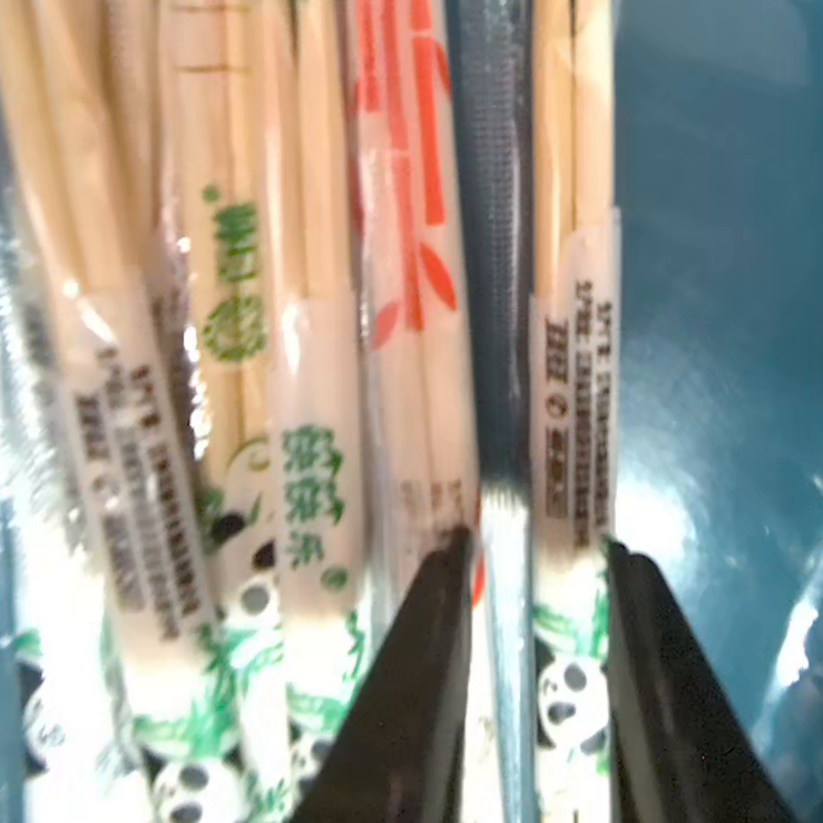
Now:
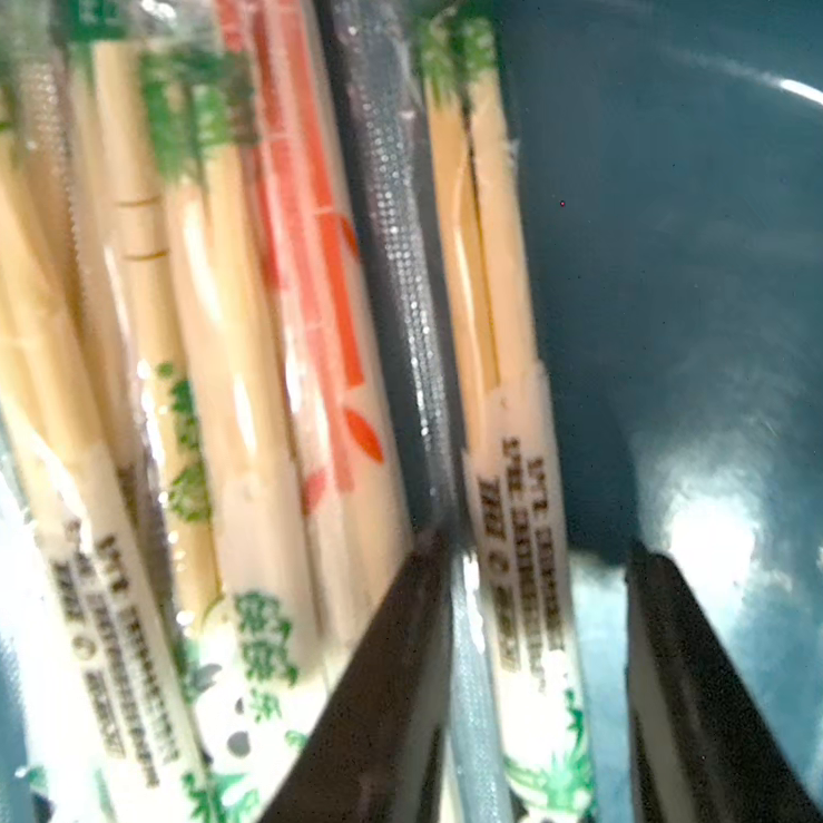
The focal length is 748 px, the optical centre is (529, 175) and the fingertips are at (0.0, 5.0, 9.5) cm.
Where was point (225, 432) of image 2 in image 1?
[286, 259]
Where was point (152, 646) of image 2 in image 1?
[177, 488]
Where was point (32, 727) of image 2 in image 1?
[24, 583]
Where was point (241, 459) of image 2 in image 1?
[303, 286]
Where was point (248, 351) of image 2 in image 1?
[321, 175]
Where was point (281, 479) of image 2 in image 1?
[343, 310]
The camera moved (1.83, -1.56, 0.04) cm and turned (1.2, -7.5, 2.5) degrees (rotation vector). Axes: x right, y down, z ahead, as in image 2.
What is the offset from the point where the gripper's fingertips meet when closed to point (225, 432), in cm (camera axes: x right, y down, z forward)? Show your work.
Same point in image 1: (286, 259)
Lens distortion: small
Corrected for the turn = (286, 259) rotated by (-1.2, 7.5, -2.5) degrees = (394, 280)
Disparity in x = 394 - 225 = 169 px
Pixels from centre = 394 - 529 = -135 px
Depth = (focal length * move right - pixels from centre * move ahead) / disparity = (748 * 1.83 - (-135) * 0.04) / 169 = (1368.84 - (-5.4)) / 169 = 1374.24 / 169 = 8.1 cm
Right of the camera ~ -3.3 cm
Down from the camera ~ 2.6 cm
Offset = (right, down, depth) - fingertips = (-3.3, 2.6, 8.1) - (0.0, 5.0, 9.5) = (-3.3, -2.4, -1.4) cm
Between the fingers? no
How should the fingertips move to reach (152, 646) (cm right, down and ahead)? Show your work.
Same point in image 1: (177, 488)
Lens distortion: small
Corrected for the turn = (177, 488) rotated by (-1.2, 7.5, -2.5) degrees = (301, 503)
Disparity in x = 301 - 152 = 149 px
Pixels from centre = 301 - 529 = -228 px
Depth = (focal length * move right - pixels from centre * move ahead) / disparity = (748 * 1.83 - (-228) * 0.04) / 149 = (1368.84 - (-9.12)) / 149 = 1377.96 / 149 = 9.2 cm
Right of the camera ~ -4.7 cm
Down from the camera ~ 5.5 cm
Offset = (right, down, depth) - fingertips = (-4.7, 5.5, 9.2) - (0.0, 5.0, 9.5) = (-4.7, 0.5, -0.3) cm
Between the fingers? maybe
